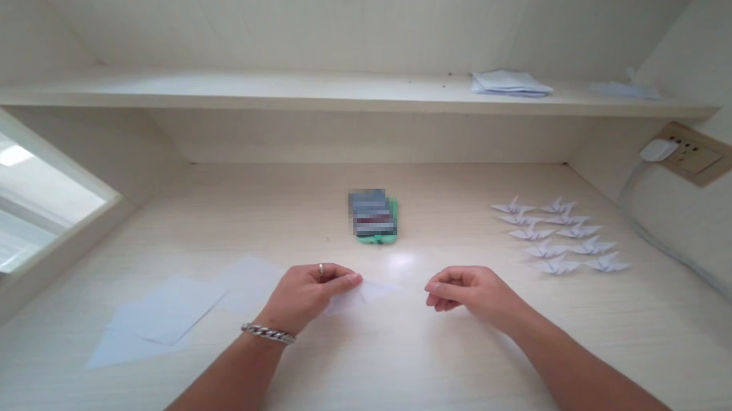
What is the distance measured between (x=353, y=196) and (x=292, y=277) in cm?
27.8

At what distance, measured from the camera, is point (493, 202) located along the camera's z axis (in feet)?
1.668

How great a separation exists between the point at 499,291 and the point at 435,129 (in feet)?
1.769

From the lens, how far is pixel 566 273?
33.3 centimetres

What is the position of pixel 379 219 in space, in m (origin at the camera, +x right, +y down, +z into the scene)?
(0.025, 0.034, 0.443)

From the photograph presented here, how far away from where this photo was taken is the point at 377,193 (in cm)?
52.0

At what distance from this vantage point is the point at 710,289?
289 millimetres

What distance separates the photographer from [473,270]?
263 millimetres

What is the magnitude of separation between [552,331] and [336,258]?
0.315 m

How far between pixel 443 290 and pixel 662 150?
20.65 inches

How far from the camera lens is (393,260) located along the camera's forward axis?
39.5 centimetres

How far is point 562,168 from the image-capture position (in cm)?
62.8

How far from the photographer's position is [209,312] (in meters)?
0.343

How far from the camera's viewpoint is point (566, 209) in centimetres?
45.9

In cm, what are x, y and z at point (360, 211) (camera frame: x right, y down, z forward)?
(-0.7, 1.6, 46.2)

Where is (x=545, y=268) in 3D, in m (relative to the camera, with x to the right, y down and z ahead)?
(0.285, 0.132, 0.347)

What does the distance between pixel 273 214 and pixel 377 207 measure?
0.702 feet
